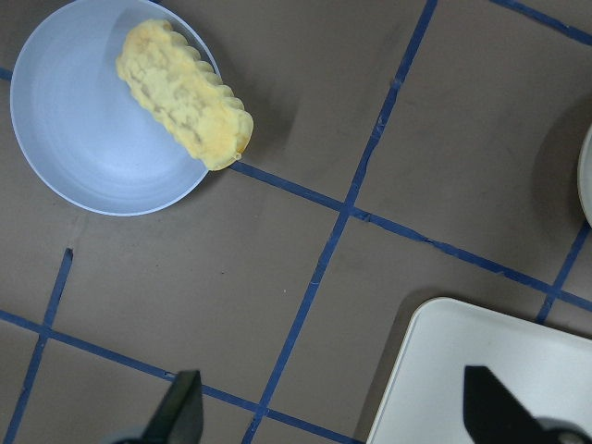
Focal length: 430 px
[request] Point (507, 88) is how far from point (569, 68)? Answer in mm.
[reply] 63
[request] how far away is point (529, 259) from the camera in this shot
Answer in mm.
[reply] 444
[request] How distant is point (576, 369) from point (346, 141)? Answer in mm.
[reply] 349
